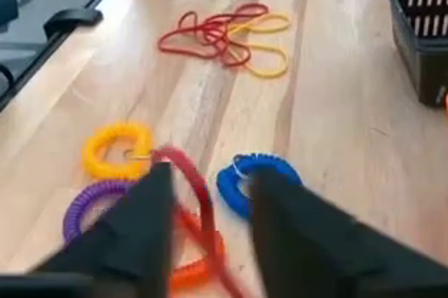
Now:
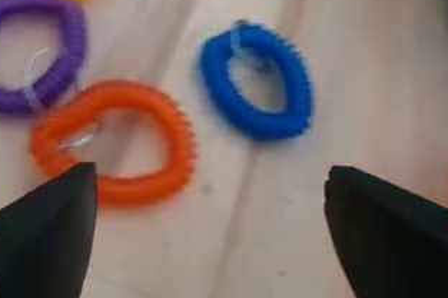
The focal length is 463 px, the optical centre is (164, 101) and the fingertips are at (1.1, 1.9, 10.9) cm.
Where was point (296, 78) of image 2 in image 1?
[290, 178]
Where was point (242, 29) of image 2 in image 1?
[241, 160]
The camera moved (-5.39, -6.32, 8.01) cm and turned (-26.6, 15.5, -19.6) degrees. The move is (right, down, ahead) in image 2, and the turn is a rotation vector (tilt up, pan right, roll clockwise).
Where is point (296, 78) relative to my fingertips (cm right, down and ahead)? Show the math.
Same point in image 1: (290, 178)
Lens distortion: small
With the camera's turn undone = (290, 178) rotated by (26.6, -15.5, 19.6) degrees = (168, -21)
Parallax in x = 168 - 296 = -128 px
Pixels from centre = 168 - 164 = 4 px
Depth = (focal length × move right - pixels from centre × move ahead) / parallax = (463 × (-5.39) - 4 × 8.01) / (-128) = (-2495.57 - 32.04) / (-128) = -2527.61 / (-128) = 19.7 cm
Right of the camera = (x - centre x) × depth / focal length = (296 - 164) × 19.7 / 463 = 5.6 cm
Down from the camera = (y - centre y) × depth / focal length = (78 - 101) × 19.7 / 463 = -1.0 cm
From the fingertips = (right, down, depth) - fingertips = (5.6, -1.0, 19.7) - (1.1, 1.9, 10.9) = (4.5, -2.9, 8.8) cm
Between the fingers? no
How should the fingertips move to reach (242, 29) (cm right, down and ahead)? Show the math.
Same point in image 1: (241, 160)
Lens distortion: small
With the camera's turn undone = (241, 160) rotated by (26.6, -15.5, 19.6) degrees = (129, -57)
Parallax in x = 129 - 242 = -113 px
Pixels from centre = 129 - 164 = -35 px
Depth = (focal length × move right - pixels from centre × move ahead) / parallax = (463 × (-5.39) - (-35) × 8.01) / (-113) = (-2495.57 - (-280.35)) / (-113) = -2215.22 / (-113) = 19.6 cm
Right of the camera = (x - centre x) × depth / focal length = (242 - 164) × 19.6 / 463 = 3.3 cm
Down from the camera = (y - centre y) × depth / focal length = (29 - 101) × 19.6 / 463 = -3.0 cm
From the fingertips = (right, down, depth) - fingertips = (3.3, -3.0, 19.6) - (1.1, 1.9, 10.9) = (2.2, -4.9, 8.7) cm
Between the fingers? no
